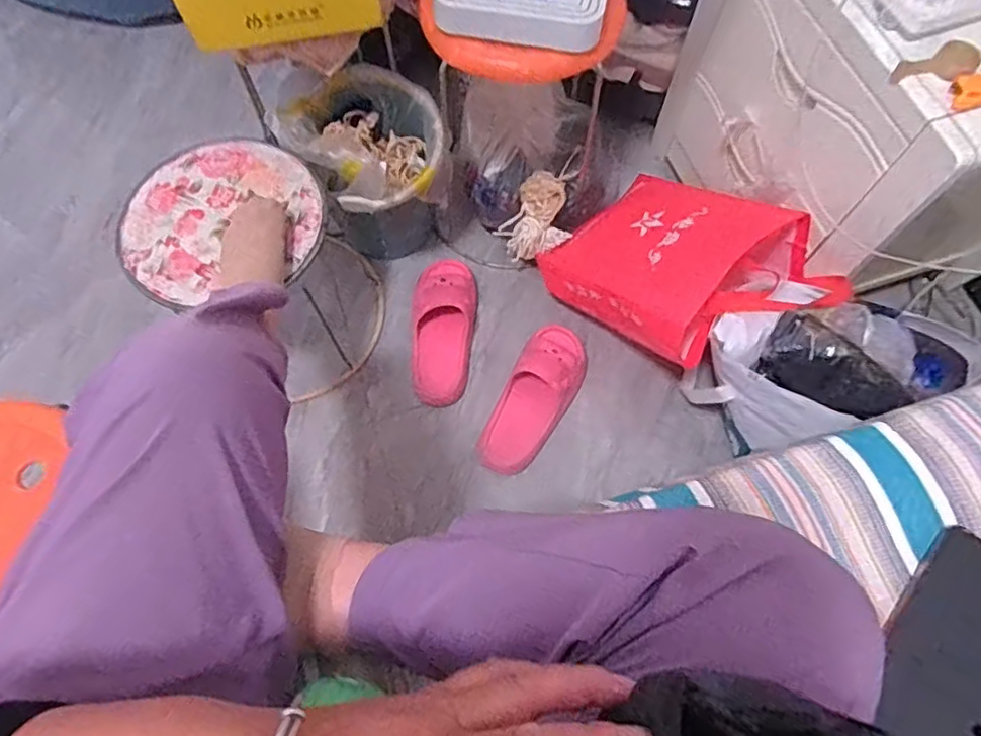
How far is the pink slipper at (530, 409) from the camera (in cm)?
102.6
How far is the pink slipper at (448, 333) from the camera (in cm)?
107.6
